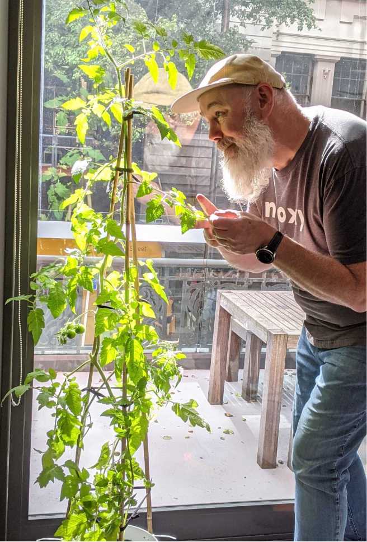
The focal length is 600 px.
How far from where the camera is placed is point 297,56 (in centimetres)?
203

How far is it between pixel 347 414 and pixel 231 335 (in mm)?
639

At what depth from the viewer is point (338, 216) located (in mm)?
1513

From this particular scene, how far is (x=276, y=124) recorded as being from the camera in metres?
1.71

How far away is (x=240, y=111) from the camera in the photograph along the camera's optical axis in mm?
1702

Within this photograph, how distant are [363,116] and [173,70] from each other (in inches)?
30.6

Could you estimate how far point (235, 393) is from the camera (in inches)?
87.6

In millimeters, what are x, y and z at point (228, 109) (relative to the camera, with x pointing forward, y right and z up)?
(1707, 128, 459)

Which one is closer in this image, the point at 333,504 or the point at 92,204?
the point at 333,504

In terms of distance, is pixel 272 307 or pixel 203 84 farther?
pixel 272 307

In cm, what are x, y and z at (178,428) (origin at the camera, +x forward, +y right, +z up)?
(218, -2, -57)

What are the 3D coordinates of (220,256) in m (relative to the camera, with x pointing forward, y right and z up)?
(2.13, 0.13, 0.05)

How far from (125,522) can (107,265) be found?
75 centimetres

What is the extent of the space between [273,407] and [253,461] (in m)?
0.22

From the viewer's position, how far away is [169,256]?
6.84 feet

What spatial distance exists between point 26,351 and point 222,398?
29.1 inches

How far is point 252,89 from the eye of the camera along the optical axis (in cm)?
169

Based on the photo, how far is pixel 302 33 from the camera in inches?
79.6

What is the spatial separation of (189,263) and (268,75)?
0.70 meters

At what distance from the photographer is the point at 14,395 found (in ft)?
6.41
